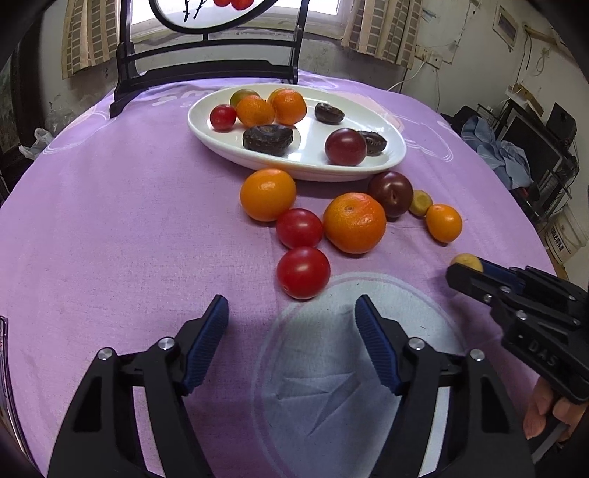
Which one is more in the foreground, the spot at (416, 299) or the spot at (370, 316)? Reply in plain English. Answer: The spot at (370, 316), by the look of it.
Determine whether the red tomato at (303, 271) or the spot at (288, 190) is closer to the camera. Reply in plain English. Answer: The red tomato at (303, 271), I think.
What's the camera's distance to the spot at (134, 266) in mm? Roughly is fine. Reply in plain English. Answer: 127 millimetres from the camera.
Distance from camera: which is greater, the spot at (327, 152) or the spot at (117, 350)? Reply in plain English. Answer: I'd go with the spot at (327, 152).
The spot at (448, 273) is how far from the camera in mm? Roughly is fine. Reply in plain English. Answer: Estimated at 130 millimetres.
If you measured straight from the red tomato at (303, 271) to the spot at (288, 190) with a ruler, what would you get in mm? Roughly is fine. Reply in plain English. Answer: Best guess: 58 millimetres.
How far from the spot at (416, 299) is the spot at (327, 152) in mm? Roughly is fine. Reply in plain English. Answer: Just about 149 millimetres.
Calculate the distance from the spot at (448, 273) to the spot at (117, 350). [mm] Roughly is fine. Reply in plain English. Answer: roughly 220 millimetres
